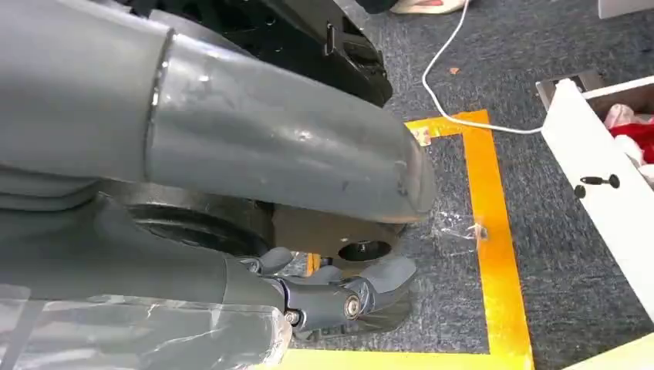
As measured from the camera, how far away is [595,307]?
53.2cm

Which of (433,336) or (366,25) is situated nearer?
(433,336)

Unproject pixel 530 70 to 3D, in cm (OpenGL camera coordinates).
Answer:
(52.5, 30.2, -85.2)

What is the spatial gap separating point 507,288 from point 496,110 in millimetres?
442

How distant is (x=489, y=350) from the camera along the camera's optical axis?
1.792 feet

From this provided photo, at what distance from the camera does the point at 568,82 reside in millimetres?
608

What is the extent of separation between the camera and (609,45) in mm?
819

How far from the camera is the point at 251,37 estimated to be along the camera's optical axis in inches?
12.02

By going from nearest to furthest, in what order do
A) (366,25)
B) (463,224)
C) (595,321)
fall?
(595,321) → (463,224) → (366,25)

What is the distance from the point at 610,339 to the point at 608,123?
363mm

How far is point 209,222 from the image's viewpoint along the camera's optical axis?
0.154 metres

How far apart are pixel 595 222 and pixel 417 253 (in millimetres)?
319

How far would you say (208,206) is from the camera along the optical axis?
0.153m

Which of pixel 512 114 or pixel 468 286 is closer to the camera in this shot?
pixel 468 286

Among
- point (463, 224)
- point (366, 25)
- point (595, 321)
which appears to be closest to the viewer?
point (595, 321)

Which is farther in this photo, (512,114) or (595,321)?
(512,114)

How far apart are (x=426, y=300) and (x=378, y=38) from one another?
902 millimetres

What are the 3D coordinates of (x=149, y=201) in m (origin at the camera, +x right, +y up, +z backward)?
(-0.077, -0.006, -0.143)

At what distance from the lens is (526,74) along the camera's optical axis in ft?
2.782

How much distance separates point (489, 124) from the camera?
795 millimetres

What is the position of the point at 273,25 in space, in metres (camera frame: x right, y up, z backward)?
(-0.048, 0.145, -0.298)

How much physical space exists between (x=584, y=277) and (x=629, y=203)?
14.5cm
